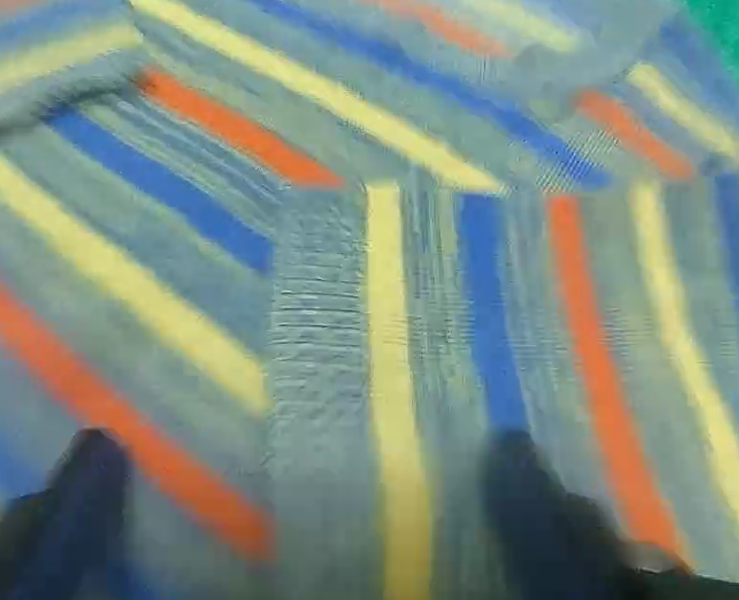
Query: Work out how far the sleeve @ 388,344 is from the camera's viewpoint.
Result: 13.8 cm
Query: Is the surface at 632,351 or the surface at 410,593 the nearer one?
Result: the surface at 410,593
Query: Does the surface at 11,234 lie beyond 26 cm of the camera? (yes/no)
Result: no
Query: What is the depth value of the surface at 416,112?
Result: 17.2 cm
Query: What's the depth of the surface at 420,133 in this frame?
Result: 16.8 cm
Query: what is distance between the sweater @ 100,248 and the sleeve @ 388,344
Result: 7.6 cm
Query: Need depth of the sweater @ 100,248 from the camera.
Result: 13.9 cm
